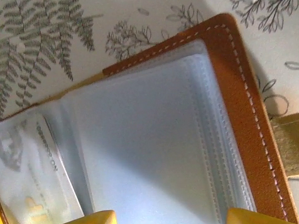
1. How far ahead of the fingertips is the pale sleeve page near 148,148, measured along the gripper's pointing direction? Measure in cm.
2.1 cm
